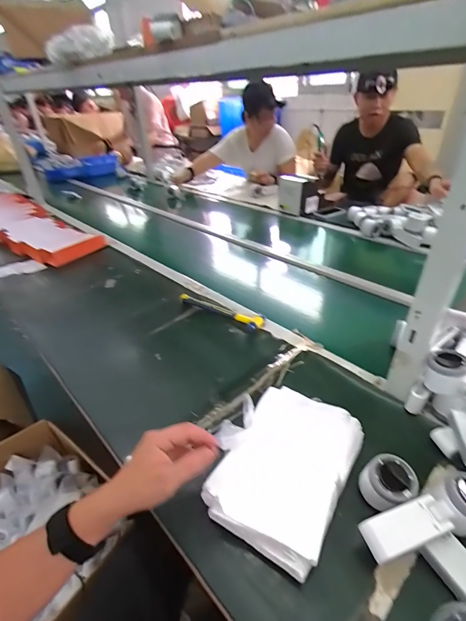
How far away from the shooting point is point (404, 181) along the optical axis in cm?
148.2

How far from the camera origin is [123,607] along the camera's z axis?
19.81 inches

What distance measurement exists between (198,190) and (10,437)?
1.546 metres

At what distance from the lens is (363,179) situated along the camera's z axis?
5.563 feet

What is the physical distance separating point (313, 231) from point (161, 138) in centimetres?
148.5

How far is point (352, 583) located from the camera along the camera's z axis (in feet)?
1.138

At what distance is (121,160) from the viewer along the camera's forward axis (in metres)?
2.501

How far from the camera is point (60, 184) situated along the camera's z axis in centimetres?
217.9

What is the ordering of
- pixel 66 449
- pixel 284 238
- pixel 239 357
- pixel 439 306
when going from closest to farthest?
pixel 439 306, pixel 239 357, pixel 66 449, pixel 284 238

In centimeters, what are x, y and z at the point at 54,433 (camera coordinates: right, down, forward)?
(-53.5, 37.1, 95.3)

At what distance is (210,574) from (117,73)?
1.012 meters

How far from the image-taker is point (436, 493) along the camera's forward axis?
1.226 ft

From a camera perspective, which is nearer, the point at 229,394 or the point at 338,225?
the point at 229,394

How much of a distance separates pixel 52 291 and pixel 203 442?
85.4 cm

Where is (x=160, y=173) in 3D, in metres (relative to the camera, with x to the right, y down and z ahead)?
(-0.460, -0.874, 2.134)

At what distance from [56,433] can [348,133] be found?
181.3 centimetres

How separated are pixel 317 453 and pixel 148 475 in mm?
231

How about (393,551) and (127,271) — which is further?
(127,271)

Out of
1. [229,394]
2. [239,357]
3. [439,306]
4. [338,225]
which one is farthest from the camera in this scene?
[338,225]

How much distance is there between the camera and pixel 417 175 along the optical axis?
55.91 inches

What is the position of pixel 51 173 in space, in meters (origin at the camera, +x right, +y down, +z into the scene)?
(-1.228, -0.918, 2.261)

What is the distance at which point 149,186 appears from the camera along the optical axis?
7.052 feet

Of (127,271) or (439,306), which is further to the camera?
(127,271)
